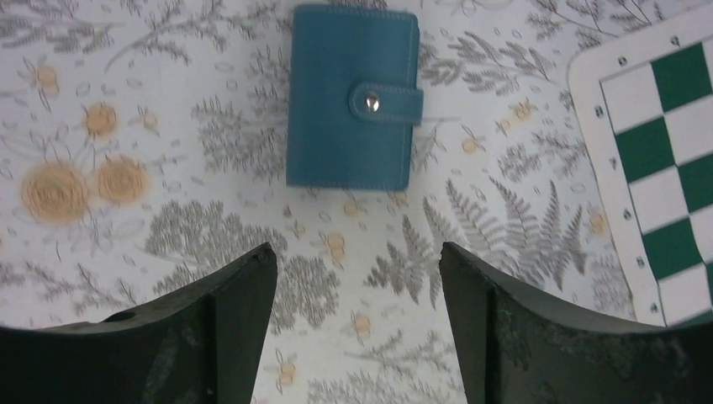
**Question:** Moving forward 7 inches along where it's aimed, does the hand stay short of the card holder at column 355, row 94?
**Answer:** No

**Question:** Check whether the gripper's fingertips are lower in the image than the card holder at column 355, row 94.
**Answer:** Yes

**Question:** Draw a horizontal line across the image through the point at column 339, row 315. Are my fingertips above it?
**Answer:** Yes

